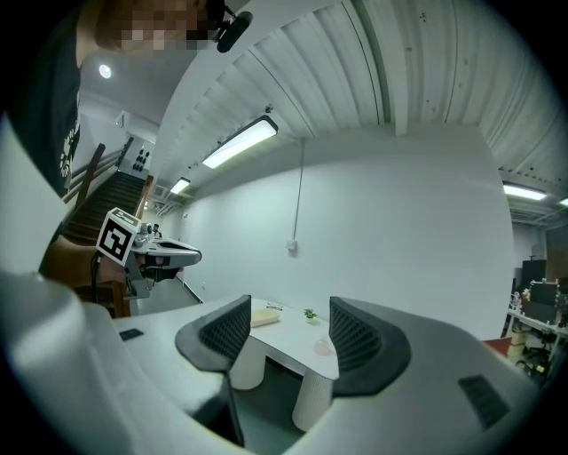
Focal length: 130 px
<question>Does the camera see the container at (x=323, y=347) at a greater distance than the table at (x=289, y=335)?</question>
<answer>no</answer>
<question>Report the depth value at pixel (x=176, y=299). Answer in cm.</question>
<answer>215.1 cm</answer>
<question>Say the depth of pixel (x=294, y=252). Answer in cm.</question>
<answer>127.1 cm</answer>
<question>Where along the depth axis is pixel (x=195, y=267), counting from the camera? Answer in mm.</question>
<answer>2514 mm</answer>
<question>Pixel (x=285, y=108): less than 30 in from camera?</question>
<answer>no</answer>
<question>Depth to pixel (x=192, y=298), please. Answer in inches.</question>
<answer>95.1 in</answer>
